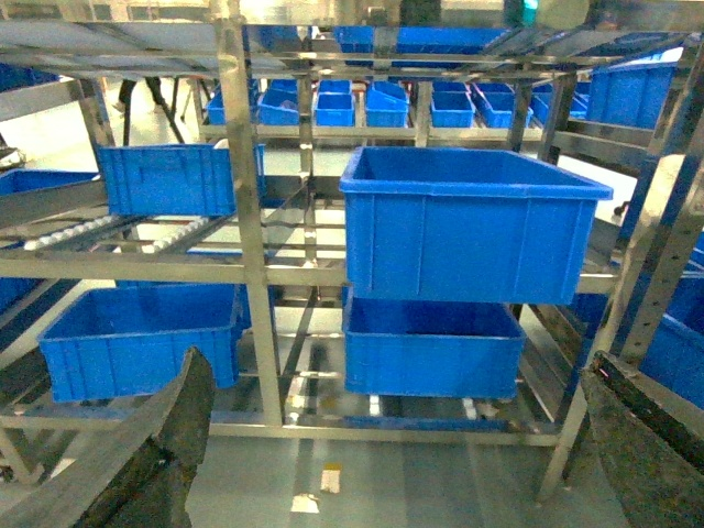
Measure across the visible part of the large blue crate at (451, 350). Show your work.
Actual size: about 40.9 cm
Edge pixels: (345, 342), (519, 356)
Size in the image = sqrt((519 - 345)^2 + (356 - 342)^2) = 175 px
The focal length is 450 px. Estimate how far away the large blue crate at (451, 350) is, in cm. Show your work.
Distance from the camera = focal length * actual size / size in the image = 450 * 40.9 / 175 = 105.2 cm
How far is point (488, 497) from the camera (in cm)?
113.7
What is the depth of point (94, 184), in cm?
132.8
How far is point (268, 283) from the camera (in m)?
0.81
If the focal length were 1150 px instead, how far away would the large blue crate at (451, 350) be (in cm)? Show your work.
Distance from the camera = focal length * actual size / size in the image = 1150 * 40.9 / 175 = 268.8 cm
